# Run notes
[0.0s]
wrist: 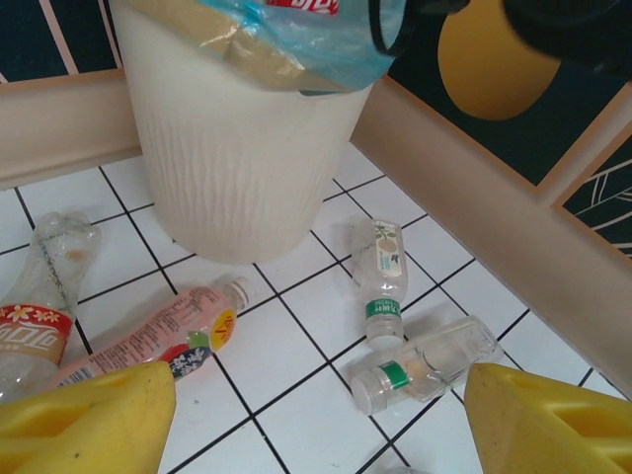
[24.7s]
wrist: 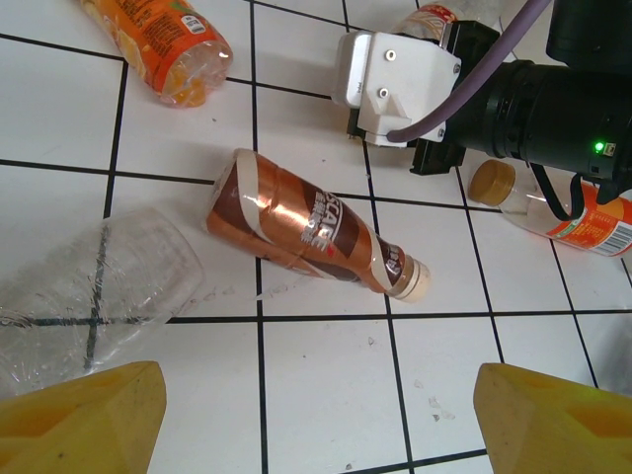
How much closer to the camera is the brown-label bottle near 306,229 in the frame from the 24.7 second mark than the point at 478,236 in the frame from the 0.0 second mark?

410 millimetres

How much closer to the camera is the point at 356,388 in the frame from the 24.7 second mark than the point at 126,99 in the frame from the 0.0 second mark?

274 millimetres

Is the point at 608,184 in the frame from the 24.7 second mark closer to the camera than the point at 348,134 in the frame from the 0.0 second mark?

yes

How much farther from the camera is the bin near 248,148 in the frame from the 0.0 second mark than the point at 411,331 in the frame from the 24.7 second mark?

52 millimetres

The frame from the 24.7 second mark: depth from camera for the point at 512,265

360 millimetres

